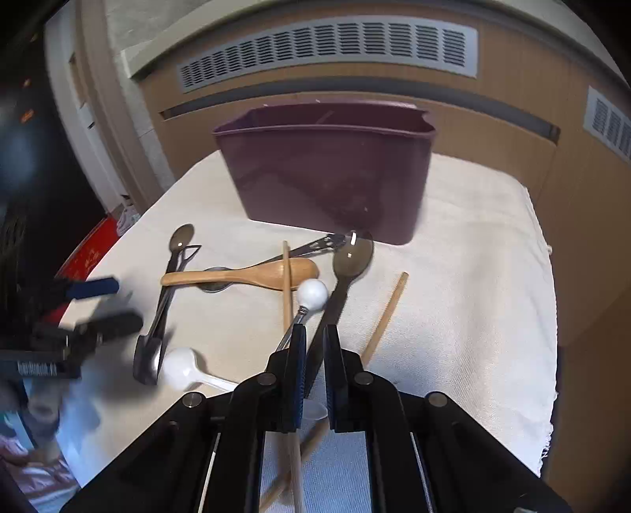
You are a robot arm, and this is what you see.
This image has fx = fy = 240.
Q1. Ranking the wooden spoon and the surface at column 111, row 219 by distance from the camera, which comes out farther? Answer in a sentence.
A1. It's the surface at column 111, row 219.

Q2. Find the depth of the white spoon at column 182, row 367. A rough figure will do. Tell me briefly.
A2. Estimated at 14cm.

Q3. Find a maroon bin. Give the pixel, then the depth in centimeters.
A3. column 327, row 170, 17cm

